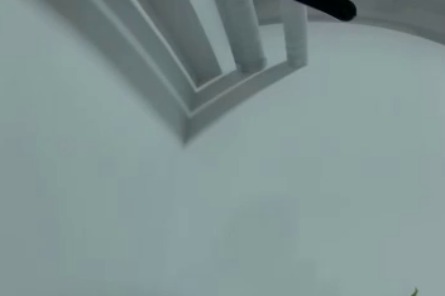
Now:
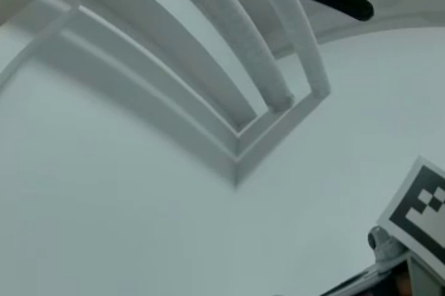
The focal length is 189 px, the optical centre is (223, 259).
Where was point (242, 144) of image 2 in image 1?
[198, 100]
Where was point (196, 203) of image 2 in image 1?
[132, 149]
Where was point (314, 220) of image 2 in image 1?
[270, 188]
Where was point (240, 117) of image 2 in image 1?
[203, 70]
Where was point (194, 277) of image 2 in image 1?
[118, 242]
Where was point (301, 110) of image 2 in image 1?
[272, 75]
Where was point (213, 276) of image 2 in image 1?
[144, 244]
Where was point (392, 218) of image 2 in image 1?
moved
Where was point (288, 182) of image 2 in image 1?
[246, 145]
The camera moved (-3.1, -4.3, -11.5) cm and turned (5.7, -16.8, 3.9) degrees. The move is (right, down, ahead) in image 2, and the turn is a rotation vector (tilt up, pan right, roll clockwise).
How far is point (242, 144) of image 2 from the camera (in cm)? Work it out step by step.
In image 1: (198, 100)
Lens distortion: too large to triangulate
Depth by eye ≈ 87.7 cm
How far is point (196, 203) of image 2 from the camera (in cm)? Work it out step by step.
In image 1: (132, 149)
Lens distortion: too large to triangulate
Depth by eye ≈ 66.0 cm
